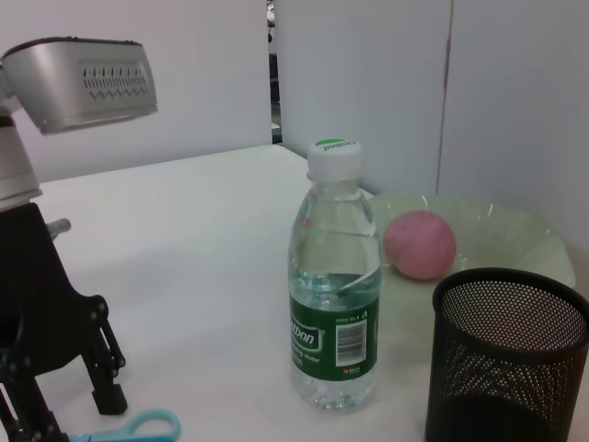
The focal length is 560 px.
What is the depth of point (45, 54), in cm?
28.0
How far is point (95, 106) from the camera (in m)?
0.294
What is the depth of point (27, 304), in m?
0.306
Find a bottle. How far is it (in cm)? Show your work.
Position in the image: (334, 250)
Edges: (288, 274), (380, 274)
Apparent size = 380 − 288 = 92 px
Physical size ≈ 5.7 cm
Depth = focal length × physical size ÷ apparent size = 560 × 5.7 ÷ 92 = 34.7 cm
